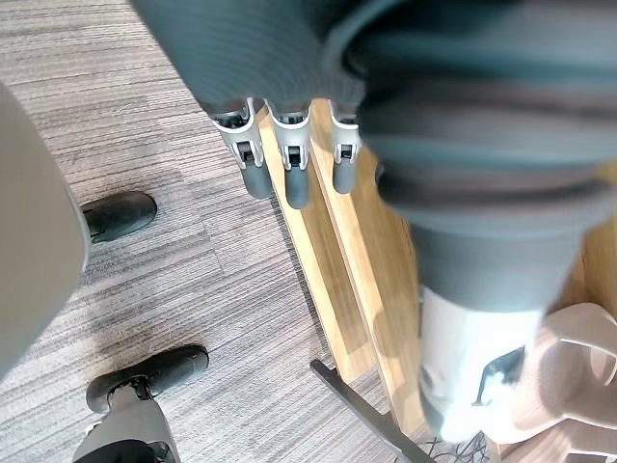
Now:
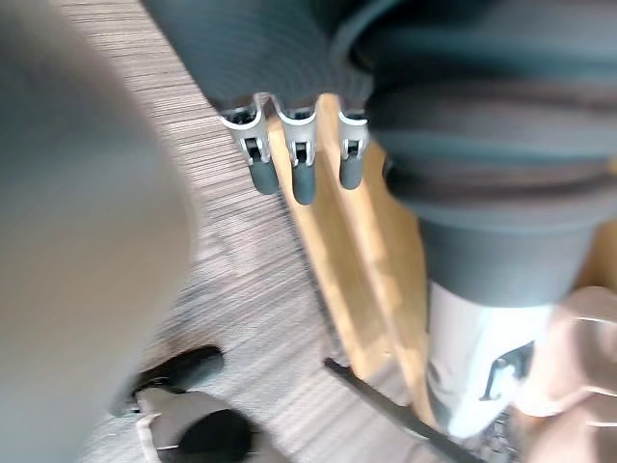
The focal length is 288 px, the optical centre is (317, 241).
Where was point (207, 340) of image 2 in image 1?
[191, 338]
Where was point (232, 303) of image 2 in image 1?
[218, 302]
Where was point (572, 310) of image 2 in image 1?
[556, 330]
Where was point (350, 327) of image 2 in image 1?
[336, 331]
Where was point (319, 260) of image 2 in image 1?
[308, 263]
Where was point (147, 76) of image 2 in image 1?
[135, 69]
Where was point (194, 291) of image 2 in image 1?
[178, 290]
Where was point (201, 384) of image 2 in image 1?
[183, 383]
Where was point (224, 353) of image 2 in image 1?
[209, 352]
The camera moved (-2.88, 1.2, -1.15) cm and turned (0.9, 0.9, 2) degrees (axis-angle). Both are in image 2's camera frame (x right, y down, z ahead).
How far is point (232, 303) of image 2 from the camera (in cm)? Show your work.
Match in image 1: (218, 302)
Lens distortion: small
Corrected for the turn = (218, 302) rotated by (-0.9, -0.9, -2) degrees = (215, 311)
Parallax in x = 215 - 232 = -17 px
Pixels from centre = 215 - 317 = -102 px
Depth = (focal length * move right - pixels from centre * move ahead) / parallax = (288 * (-2.88) - (-102) * (-1.15)) / (-17) = (-829.44 - 117.3) / (-17) = -946.74 / (-17) = 55.7 cm
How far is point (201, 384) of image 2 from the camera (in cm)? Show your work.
Match in image 1: (183, 383)
Lens distortion: small
Corrected for the turn = (183, 383) rotated by (-0.9, -0.9, -2) degrees = (182, 395)
Parallax in x = 182 - 201 = -19 px
Pixels from centre = 182 - 317 = -135 px
Depth = (focal length * move right - pixels from centre * move ahead) / parallax = (288 * (-2.88) - (-135) * (-1.15)) / (-19) = (-829.44 - 155.25) / (-19) = -984.69 / (-19) = 51.8 cm
